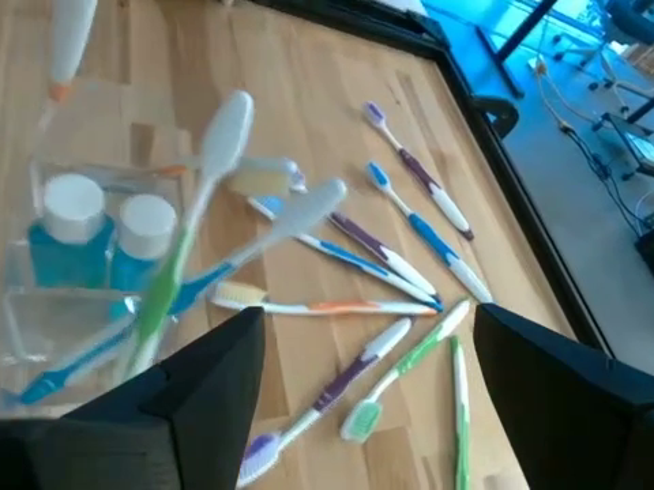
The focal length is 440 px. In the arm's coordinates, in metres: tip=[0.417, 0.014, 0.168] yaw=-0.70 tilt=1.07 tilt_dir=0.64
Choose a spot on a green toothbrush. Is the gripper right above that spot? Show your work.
Green toothbrush: at (361, 421)
Spot straight below the gripper: (228, 465)
Offset right in the image ≈ 0.079 m
Offset up in the image ≈ 0.032 m
Image right, in the arm's axes = (cos(yaw), sin(yaw)) = (cos(-0.70), sin(-0.70)) = (0.765, -0.644)
Image up, in the arm's axes = (-sin(yaw), cos(yaw)) = (0.644, 0.765)
Move = offset right × image right + offset up × image up = 0.079 × (0.765, -0.644) + 0.032 × (0.644, 0.765) = (0.081, -0.026) m
New position = tip + move = (0.417, 0.014) + (0.081, -0.026) = (0.498, -0.012) m
Length of the move = √(0.081² + (-0.026)²) = 0.085 m
Lined up (within 0.02 m)? 0.085 ≥ 0.02, so no
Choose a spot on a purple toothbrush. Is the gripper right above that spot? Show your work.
Purple toothbrush: at (267, 444)
Spot straight below the gripper: (228, 465)
Offset right in the image ≈ 0.020 m
Offset up in the image ≈ 0.012 m
Image right, in the arm's axes = (cos(yaw), sin(yaw)) = (cos(-0.70), sin(-0.70)) = (0.765, -0.644)
Image up, in the arm's axes = (-sin(yaw), cos(yaw)) = (0.644, 0.765)
Move = offset right × image right + offset up × image up = 0.020 × (0.765, -0.644) + 0.012 × (0.644, 0.765) = (0.023, -0.004) m
New position = tip + move = (0.417, 0.014) + (0.023, -0.004) = (0.440, 0.010) m
Length of the move = √(0.023² + (-0.004)²) = 0.023 m
Lined up (within 0.02 m)? 0.023 ≥ 0.02, so no
